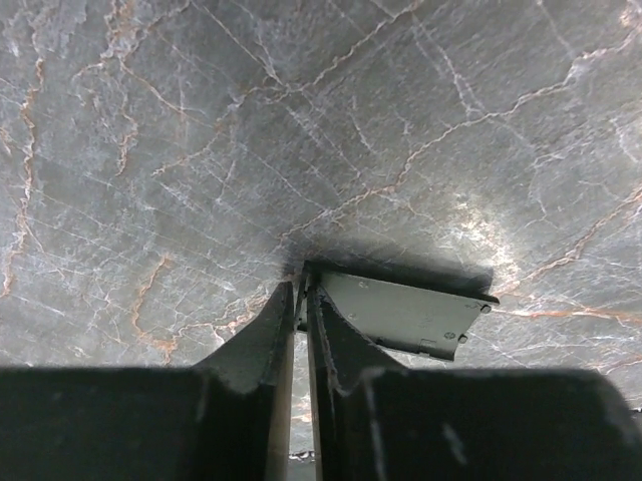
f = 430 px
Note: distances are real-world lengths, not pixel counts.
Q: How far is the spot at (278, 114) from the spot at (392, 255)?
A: 5.7cm
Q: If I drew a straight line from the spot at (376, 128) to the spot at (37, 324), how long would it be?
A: 19.3cm
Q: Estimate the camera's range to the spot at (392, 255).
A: 13.5cm
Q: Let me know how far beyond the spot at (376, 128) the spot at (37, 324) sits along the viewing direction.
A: 9.9cm
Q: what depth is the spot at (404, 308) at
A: 15.0cm
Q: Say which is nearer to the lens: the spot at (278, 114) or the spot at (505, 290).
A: the spot at (278, 114)
